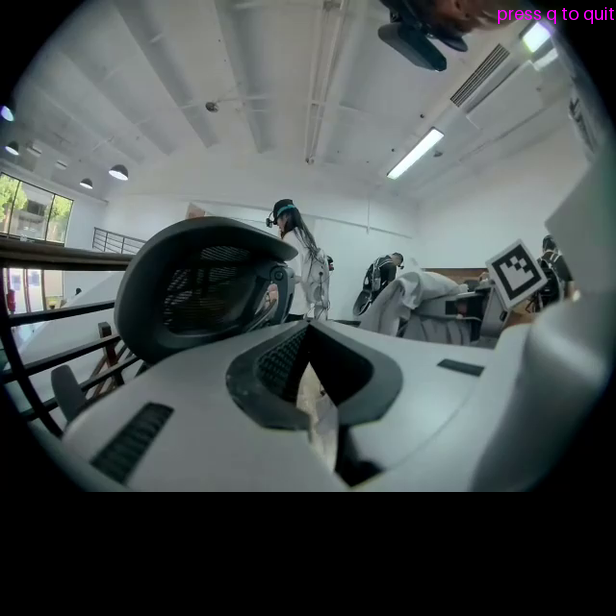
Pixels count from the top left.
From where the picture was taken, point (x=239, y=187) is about 3.1m away.
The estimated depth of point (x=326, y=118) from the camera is 1.9m.
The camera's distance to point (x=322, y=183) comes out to 3.1m.
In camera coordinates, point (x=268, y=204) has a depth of 3.1m.
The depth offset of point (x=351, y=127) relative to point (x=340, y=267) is -1.1m.
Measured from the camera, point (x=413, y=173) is 2.5m away.
